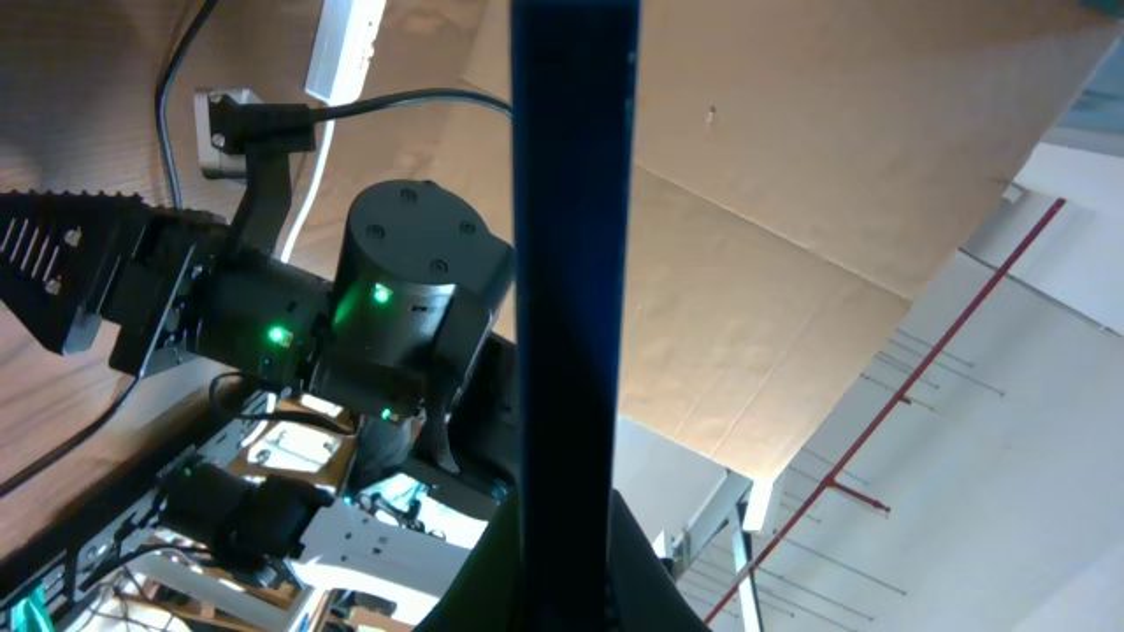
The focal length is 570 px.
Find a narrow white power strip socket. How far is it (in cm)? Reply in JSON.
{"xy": [325, 72], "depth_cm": 46.3}
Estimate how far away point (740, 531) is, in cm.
362.1
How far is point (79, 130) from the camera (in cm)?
29.3
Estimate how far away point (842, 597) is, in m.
3.603
